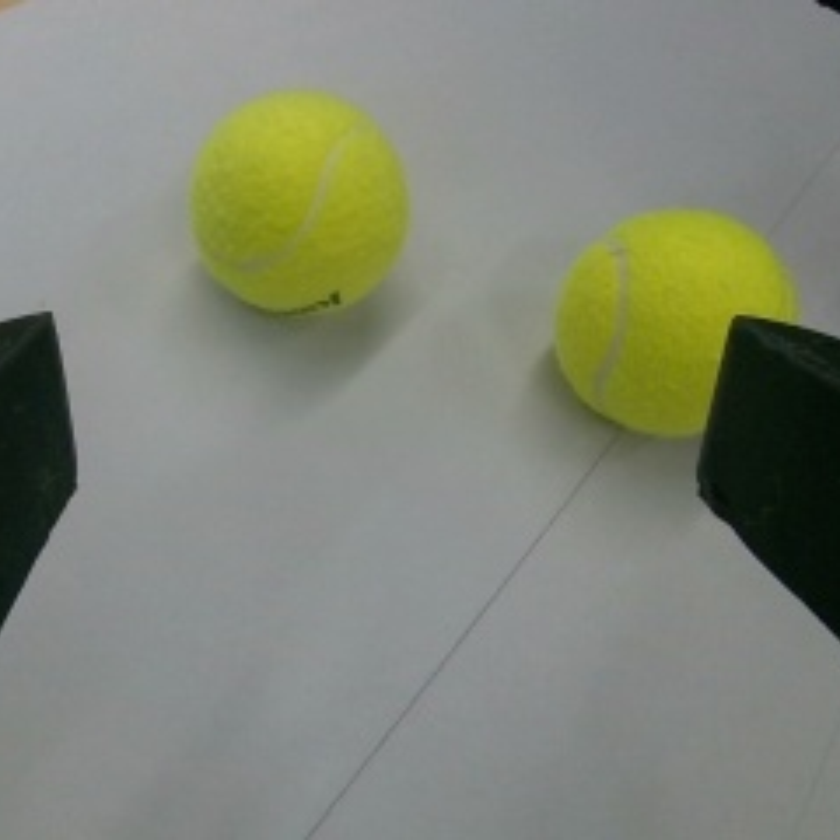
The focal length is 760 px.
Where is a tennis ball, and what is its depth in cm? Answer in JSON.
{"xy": [680, 271], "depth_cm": 20.0}
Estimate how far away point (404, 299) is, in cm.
26.3
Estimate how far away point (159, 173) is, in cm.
27.9
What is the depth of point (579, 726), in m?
0.195
